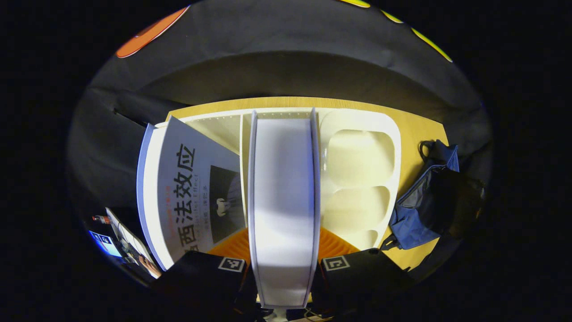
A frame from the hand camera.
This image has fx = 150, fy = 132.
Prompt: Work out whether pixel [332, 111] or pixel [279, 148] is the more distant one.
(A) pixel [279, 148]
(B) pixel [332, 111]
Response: B

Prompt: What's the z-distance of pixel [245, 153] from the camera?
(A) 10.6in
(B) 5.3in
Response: B

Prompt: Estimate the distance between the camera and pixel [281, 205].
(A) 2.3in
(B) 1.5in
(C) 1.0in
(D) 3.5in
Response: D

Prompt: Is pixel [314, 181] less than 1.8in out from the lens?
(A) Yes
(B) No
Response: B

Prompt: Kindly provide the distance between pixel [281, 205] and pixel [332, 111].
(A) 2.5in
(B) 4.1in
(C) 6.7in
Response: B

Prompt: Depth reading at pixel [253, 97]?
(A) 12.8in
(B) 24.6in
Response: A

